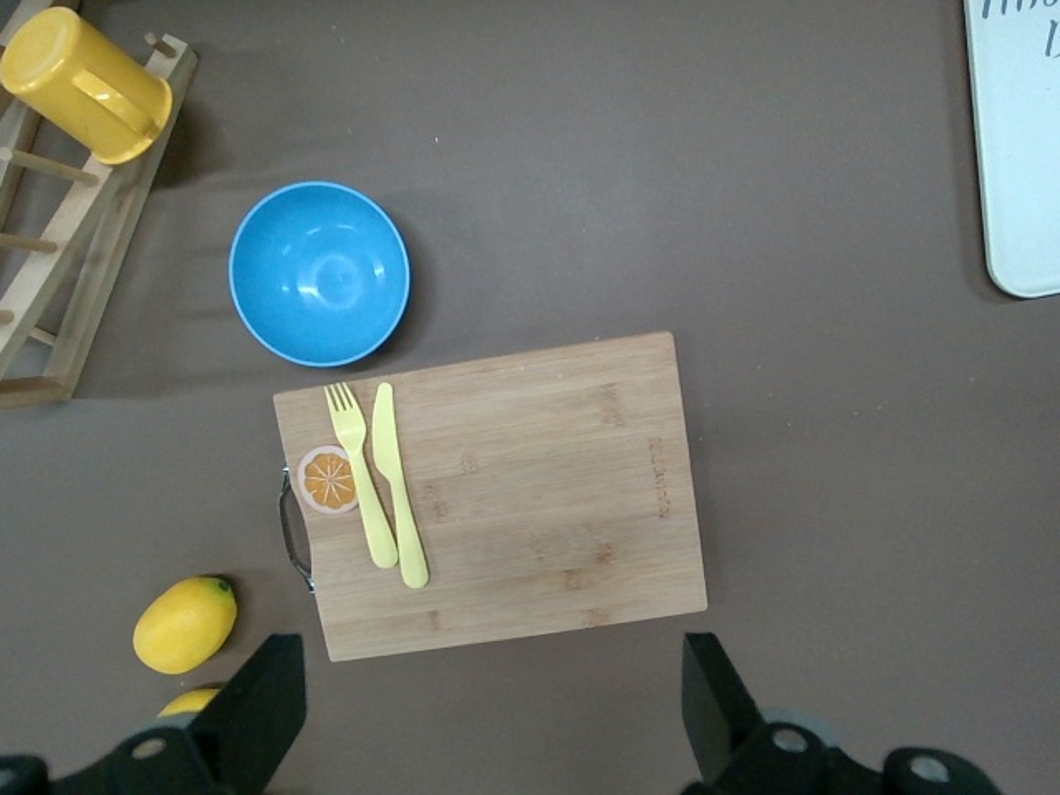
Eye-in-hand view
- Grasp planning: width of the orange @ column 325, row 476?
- Maybe 4.5 centimetres.
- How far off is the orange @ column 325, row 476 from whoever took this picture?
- The camera is 52.5 centimetres from the orange @ column 325, row 476.
